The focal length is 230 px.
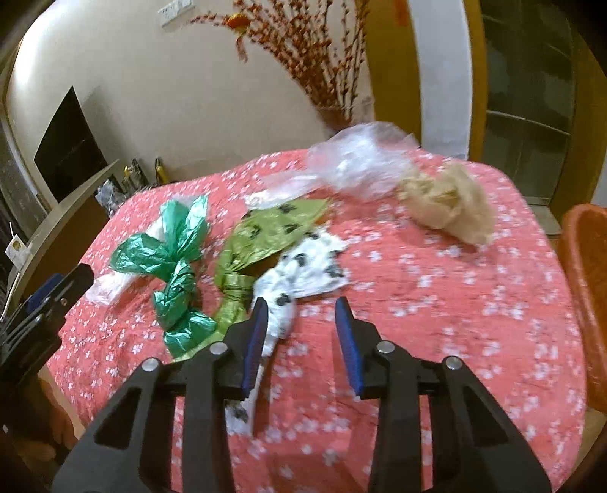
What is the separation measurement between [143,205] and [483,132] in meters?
1.009

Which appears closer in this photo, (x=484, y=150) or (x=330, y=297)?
(x=330, y=297)

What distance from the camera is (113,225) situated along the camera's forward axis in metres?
0.337

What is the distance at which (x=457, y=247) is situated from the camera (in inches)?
6.10

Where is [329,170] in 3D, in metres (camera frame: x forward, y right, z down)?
(0.193, 0.023, -0.066)

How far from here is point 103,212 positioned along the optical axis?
0.538m

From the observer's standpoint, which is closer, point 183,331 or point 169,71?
point 183,331

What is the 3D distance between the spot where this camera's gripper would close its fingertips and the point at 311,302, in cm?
2.9

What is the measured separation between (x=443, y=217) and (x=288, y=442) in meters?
0.177

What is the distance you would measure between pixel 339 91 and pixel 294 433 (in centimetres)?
53.7

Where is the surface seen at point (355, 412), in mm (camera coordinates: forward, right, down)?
(101, 29, 90)

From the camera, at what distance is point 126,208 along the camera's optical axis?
1.232 feet

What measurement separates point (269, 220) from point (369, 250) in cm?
8.7

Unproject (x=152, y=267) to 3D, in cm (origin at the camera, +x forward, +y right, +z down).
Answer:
(15.7, -11.9, 1.5)

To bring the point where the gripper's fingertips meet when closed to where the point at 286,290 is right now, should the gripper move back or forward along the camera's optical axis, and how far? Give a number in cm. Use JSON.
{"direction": "forward", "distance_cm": 2.3}

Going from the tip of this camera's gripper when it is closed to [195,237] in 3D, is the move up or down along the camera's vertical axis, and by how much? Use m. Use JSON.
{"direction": "up", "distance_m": 0.045}

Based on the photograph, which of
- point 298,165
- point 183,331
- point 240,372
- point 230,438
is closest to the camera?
point 240,372

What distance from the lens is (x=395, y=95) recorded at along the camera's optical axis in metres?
0.578

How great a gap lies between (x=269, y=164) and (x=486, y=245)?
0.866ft

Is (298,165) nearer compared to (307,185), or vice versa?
(307,185)

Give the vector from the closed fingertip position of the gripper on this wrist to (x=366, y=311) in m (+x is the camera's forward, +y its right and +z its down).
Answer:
(0.014, 0.040, 0.005)

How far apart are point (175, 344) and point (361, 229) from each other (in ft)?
0.564

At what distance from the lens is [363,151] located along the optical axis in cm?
18.9

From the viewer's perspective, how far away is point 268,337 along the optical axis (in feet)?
0.436

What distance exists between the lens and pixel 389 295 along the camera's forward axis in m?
0.147

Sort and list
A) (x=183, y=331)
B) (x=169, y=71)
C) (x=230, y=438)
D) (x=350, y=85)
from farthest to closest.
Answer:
(x=169, y=71) > (x=350, y=85) > (x=183, y=331) > (x=230, y=438)

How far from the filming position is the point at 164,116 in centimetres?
76.0
